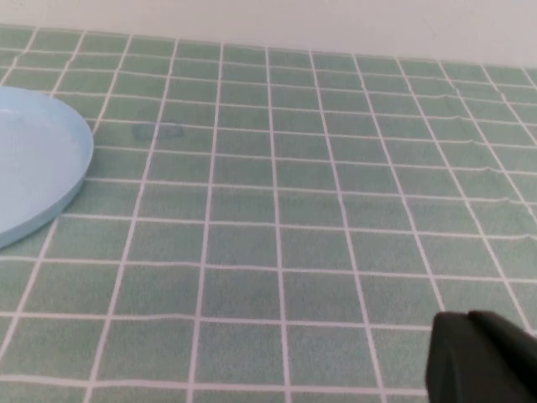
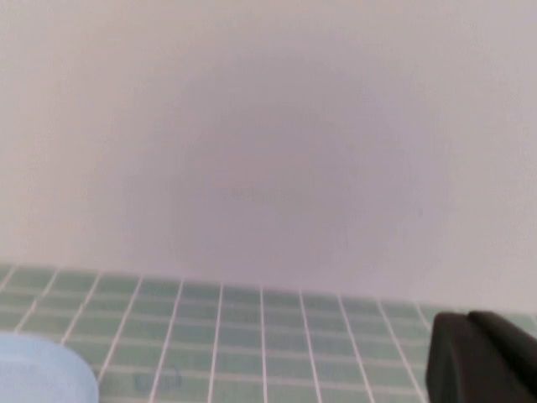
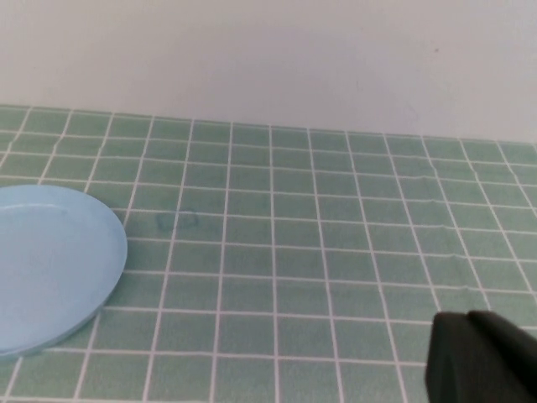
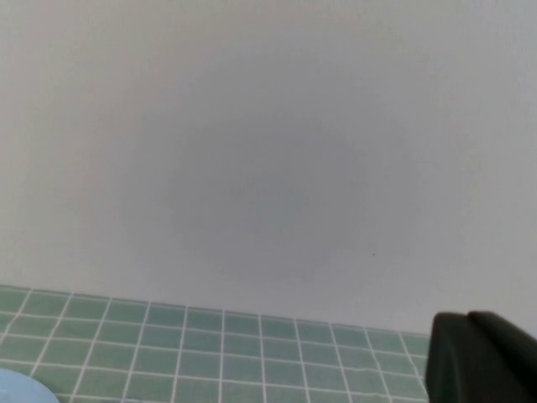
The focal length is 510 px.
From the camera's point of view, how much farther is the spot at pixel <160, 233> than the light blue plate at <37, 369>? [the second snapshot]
15.8cm
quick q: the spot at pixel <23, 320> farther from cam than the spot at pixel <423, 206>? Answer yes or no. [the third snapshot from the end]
no
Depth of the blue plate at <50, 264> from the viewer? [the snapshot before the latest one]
44.6cm
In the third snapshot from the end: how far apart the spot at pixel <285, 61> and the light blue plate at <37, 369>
37.2cm
